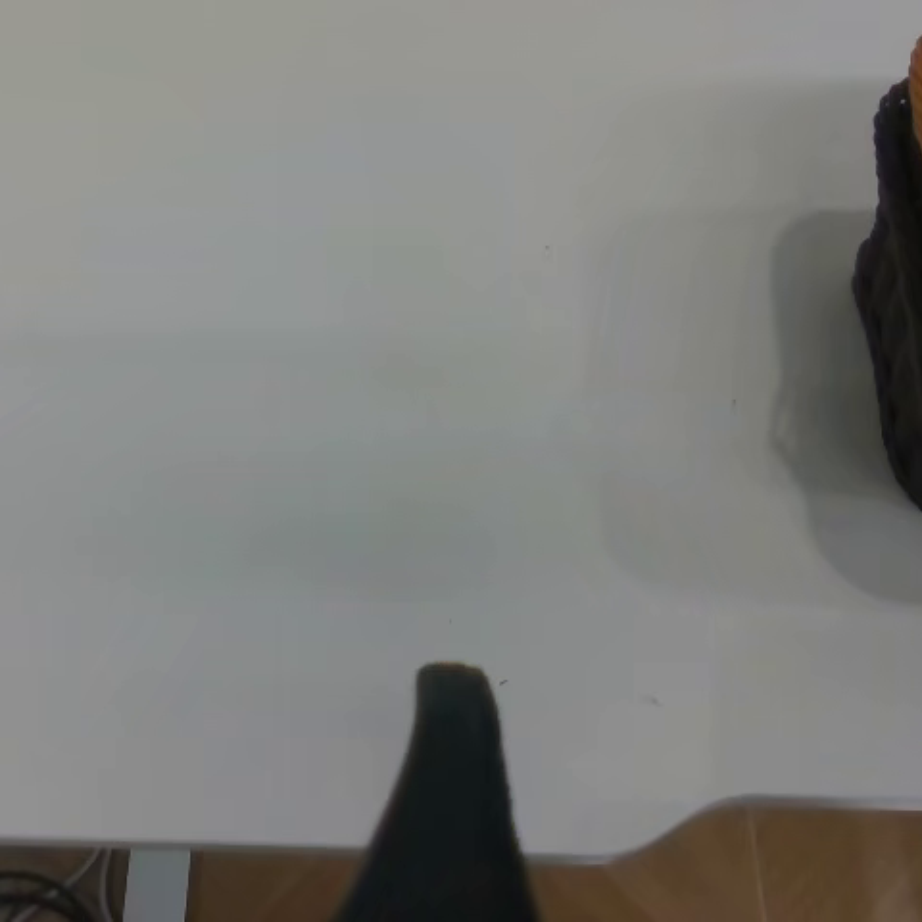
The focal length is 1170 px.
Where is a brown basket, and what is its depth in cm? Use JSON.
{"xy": [896, 283], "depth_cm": 50.1}
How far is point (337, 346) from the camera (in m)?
0.556
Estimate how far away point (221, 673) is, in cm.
48.6
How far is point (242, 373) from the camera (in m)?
0.549
